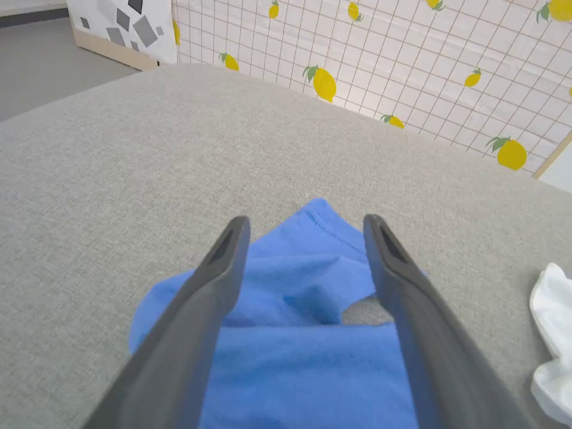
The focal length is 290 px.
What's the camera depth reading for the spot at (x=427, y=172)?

319mm

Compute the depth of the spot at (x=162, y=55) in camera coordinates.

1097mm

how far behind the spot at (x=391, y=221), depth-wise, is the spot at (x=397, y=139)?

130mm

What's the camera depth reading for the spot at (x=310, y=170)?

282mm

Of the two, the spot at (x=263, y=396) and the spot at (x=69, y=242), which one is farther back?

the spot at (x=69, y=242)

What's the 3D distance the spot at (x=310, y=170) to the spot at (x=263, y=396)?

194mm

